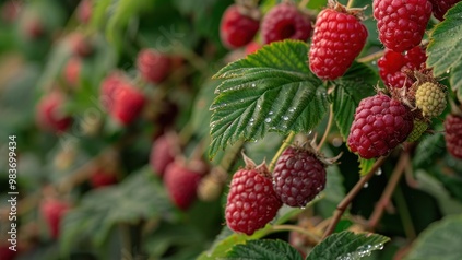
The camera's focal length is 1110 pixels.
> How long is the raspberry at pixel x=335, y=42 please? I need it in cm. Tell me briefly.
Roughly 2.2 cm.
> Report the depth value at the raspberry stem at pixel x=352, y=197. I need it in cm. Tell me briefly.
35.3 cm.
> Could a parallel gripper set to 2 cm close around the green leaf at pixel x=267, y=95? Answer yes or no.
no
